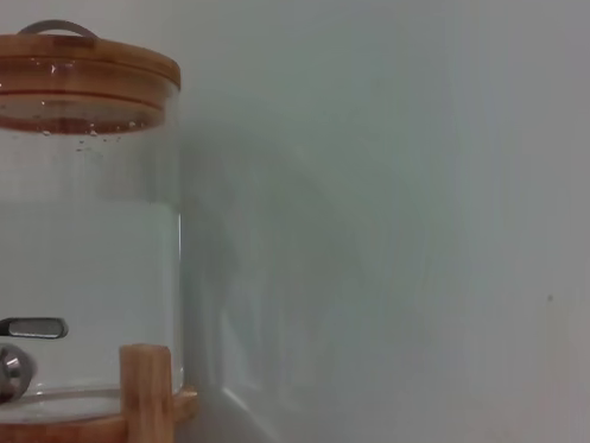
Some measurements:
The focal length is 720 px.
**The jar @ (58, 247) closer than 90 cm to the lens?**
Yes.

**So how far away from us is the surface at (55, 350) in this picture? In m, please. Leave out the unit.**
0.413

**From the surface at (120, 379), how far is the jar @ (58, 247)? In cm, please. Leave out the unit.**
8.3

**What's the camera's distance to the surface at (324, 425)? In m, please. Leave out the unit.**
0.516

